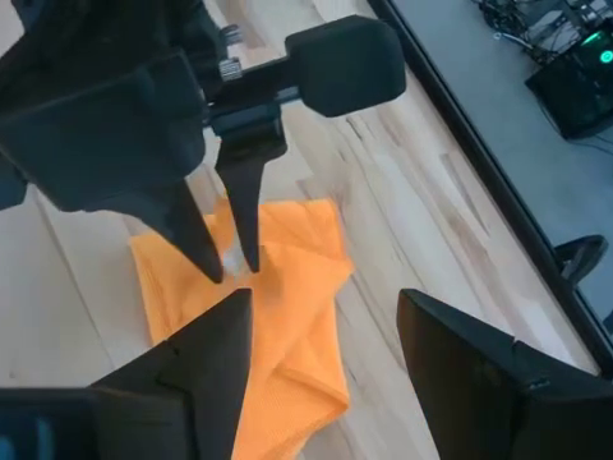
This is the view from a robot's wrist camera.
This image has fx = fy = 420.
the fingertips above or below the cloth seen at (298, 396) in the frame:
above
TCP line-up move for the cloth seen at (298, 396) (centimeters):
left: 0.3, then down: 16.4
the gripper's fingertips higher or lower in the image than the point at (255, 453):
higher
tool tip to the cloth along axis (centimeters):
14.5
